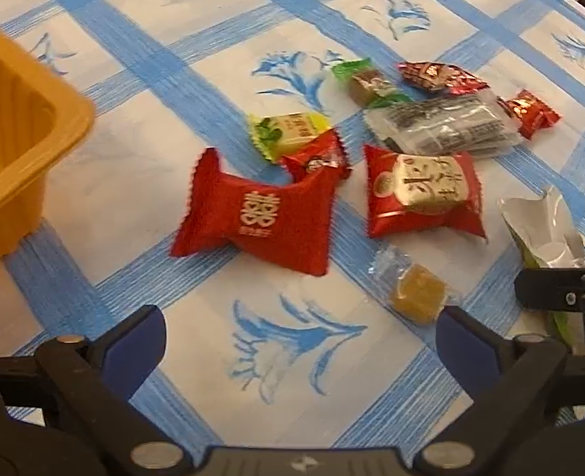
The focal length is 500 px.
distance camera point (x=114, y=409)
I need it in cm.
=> It's roughly 7.2 cm from the lens.
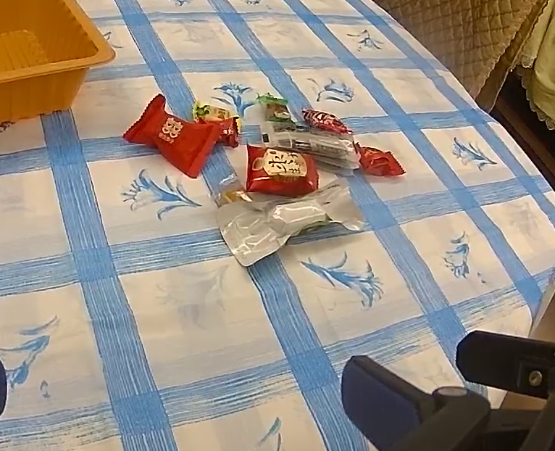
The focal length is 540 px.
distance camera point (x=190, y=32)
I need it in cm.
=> It's roughly 59.4 cm from the lens.
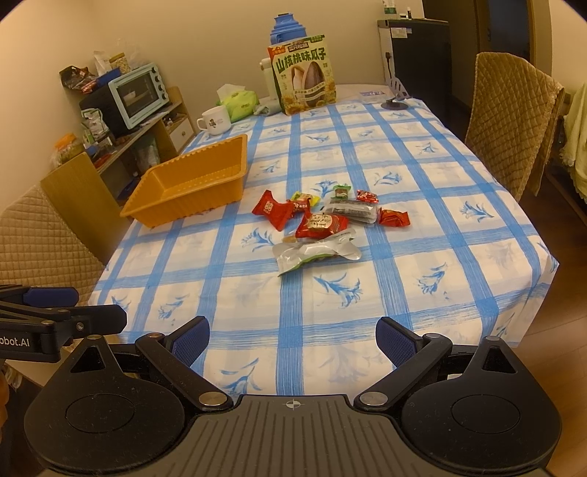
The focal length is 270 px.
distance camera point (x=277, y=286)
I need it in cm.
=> It's roughly 35.8 cm from the lens.
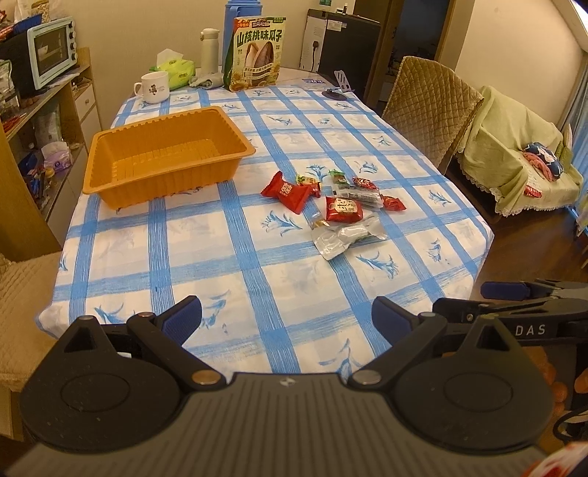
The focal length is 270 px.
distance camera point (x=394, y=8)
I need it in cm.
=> It's roughly 201.7 cm from the lens.
